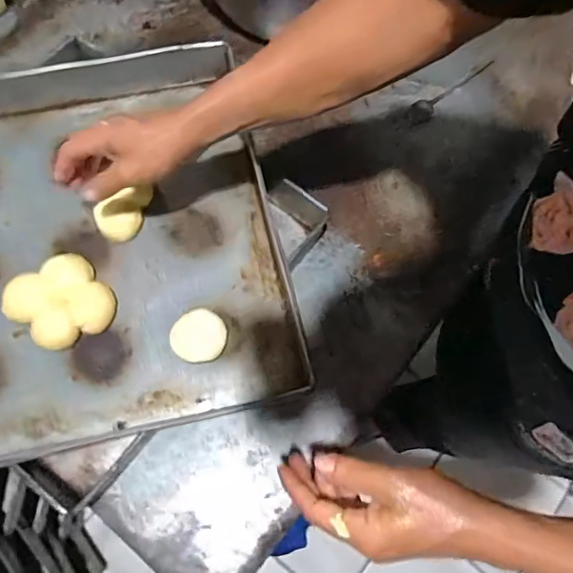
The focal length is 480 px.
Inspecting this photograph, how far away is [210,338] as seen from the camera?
528mm

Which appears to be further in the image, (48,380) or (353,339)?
(353,339)

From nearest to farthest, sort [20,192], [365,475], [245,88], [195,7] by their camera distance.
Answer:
[365,475] < [245,88] < [20,192] < [195,7]

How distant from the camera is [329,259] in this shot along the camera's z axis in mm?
647

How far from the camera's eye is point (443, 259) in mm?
644

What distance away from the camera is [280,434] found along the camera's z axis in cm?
56.3

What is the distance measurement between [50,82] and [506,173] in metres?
0.623

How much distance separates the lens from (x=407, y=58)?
15.77 inches

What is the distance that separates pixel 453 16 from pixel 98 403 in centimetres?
47.9

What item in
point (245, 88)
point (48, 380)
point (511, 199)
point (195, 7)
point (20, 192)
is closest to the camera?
point (245, 88)

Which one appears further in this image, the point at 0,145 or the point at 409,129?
the point at 409,129

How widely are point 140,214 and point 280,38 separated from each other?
262 millimetres

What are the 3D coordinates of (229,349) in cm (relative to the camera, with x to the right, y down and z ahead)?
(-6.6, 7.2, 53.4)

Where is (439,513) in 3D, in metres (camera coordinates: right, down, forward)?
(0.106, 0.161, 0.340)

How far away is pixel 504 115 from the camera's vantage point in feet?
2.482

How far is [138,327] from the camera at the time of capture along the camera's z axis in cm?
54.3

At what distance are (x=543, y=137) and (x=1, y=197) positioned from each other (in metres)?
0.759

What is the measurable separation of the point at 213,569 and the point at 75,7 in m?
0.844

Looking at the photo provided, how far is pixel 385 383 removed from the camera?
0.596 meters

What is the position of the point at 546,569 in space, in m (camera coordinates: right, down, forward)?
(0.174, 0.192, 0.329)

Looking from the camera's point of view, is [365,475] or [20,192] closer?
[365,475]

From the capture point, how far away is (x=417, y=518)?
34.2 cm

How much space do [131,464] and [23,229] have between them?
314 millimetres
